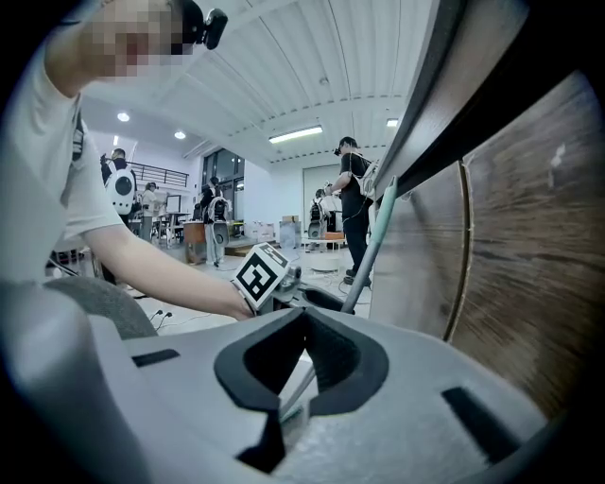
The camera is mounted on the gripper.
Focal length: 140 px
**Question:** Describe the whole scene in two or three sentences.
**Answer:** A gripper is in the foreground of a bright indoor room, next to a brown wooden piece of furniture and a person in a white T-shirt. A cube with a black-and-white marker is near the person's hand. Several other people are in the background, some wearing backpacks.

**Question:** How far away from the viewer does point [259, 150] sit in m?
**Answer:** 3.86

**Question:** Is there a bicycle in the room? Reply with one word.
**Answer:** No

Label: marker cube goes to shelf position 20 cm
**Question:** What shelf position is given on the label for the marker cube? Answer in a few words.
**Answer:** 20 cm

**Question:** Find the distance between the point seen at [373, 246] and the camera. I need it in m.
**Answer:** 0.21

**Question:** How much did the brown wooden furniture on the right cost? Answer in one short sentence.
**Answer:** I can't tell its price from the photo.

